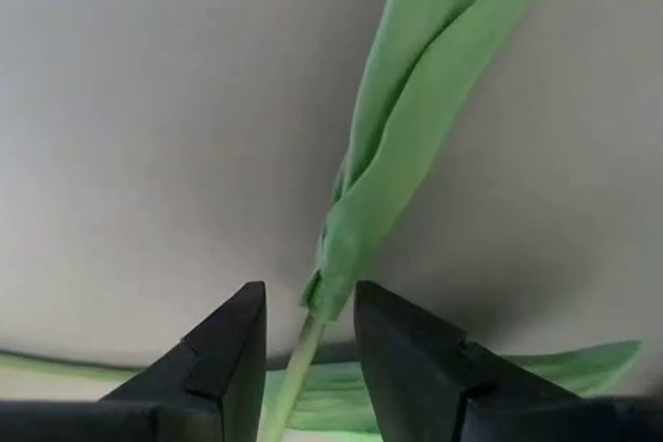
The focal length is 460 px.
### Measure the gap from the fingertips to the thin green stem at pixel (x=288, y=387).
around 3.0 cm

